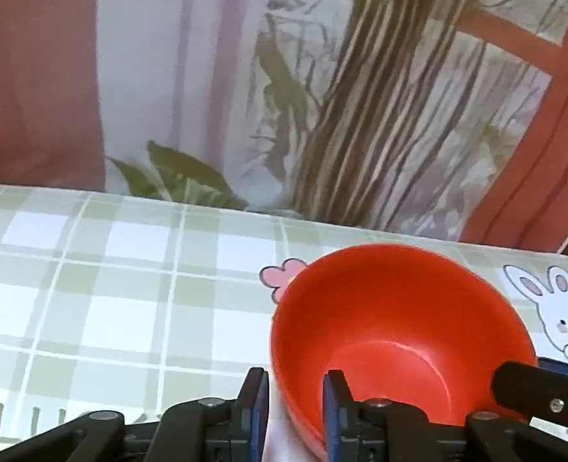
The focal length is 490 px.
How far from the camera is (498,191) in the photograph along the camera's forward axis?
0.326 meters

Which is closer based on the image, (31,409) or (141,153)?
(31,409)

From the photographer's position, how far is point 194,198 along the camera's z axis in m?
0.337

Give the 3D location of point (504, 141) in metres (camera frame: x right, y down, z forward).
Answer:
(0.144, -0.060, 0.294)

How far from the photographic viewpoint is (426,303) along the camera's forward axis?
0.208 meters

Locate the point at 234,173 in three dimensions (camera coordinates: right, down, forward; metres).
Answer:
(-0.033, -0.038, 0.323)

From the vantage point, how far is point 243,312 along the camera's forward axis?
9.40 inches

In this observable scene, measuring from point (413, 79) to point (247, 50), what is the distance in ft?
0.313

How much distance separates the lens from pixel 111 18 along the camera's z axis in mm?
230

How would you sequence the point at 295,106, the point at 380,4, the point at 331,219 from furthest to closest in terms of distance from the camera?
the point at 331,219, the point at 295,106, the point at 380,4

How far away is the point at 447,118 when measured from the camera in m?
0.285

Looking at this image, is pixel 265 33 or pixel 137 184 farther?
pixel 137 184

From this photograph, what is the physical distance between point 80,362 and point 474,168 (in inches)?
10.52

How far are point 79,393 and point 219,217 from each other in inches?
5.50

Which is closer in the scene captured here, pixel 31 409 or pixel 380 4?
pixel 31 409

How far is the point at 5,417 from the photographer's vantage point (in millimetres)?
169

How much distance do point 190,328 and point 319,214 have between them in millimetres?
154

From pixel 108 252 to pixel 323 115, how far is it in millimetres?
147

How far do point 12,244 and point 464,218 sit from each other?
0.304m

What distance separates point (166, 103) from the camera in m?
0.278

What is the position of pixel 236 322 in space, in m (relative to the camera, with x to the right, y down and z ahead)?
(-0.023, 0.044, 0.233)

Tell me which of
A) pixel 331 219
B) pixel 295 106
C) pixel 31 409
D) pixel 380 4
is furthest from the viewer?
pixel 331 219

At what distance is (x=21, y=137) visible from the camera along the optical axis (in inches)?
11.26
